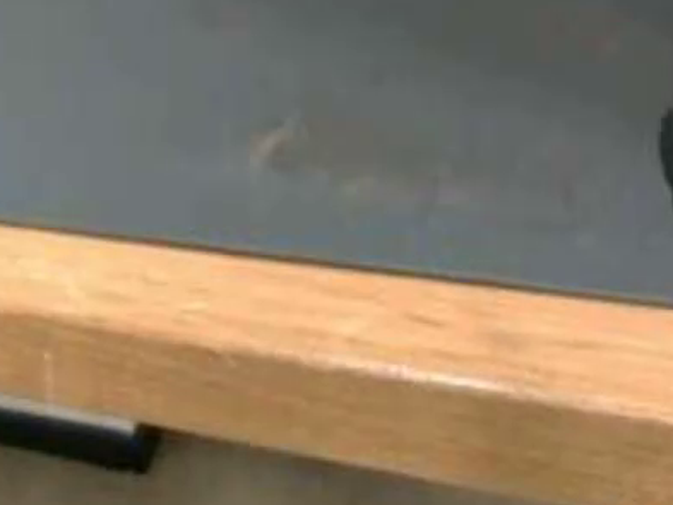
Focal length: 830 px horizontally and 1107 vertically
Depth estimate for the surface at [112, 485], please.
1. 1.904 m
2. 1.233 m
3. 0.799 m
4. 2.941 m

2. 1.233 m

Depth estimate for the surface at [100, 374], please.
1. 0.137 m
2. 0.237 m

2. 0.237 m

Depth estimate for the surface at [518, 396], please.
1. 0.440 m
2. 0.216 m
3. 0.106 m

2. 0.216 m

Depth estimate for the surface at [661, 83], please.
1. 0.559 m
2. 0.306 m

2. 0.306 m

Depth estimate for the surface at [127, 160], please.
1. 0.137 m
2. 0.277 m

2. 0.277 m

